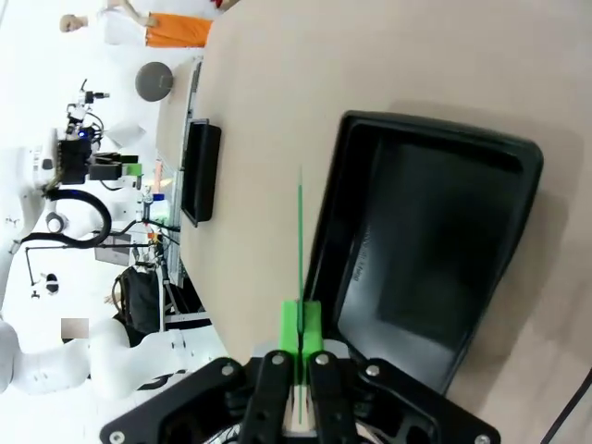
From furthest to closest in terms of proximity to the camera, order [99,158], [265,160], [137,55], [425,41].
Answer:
[137,55]
[99,158]
[265,160]
[425,41]

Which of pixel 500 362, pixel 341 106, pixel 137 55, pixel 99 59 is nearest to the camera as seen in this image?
pixel 500 362

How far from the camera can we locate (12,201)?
0.412 m

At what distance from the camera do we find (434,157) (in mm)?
186

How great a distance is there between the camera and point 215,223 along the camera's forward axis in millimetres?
557

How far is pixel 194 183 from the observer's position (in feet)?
2.135

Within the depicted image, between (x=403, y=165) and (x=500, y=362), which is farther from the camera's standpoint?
(x=403, y=165)

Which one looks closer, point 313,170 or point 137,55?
point 313,170

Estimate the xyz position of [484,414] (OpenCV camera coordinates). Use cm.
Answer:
(10.8, 10.6, 14.6)

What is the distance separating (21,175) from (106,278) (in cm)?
263.5

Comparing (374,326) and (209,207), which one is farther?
(209,207)

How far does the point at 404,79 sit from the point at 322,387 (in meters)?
0.199

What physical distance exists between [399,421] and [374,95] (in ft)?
0.707

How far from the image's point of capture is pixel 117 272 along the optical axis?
2710 mm

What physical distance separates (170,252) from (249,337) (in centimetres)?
151.0

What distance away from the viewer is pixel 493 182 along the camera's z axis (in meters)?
0.152

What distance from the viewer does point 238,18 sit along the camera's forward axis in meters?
0.500

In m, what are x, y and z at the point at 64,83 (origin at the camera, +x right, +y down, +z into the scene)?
(-1.952, -1.230, 2.100)

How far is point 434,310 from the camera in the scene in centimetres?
18.5

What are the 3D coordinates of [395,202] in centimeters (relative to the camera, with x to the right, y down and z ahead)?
(6.7, -1.8, 21.4)

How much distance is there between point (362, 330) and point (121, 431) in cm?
19.5

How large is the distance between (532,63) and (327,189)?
0.504 ft

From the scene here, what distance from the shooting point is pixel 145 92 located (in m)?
1.699
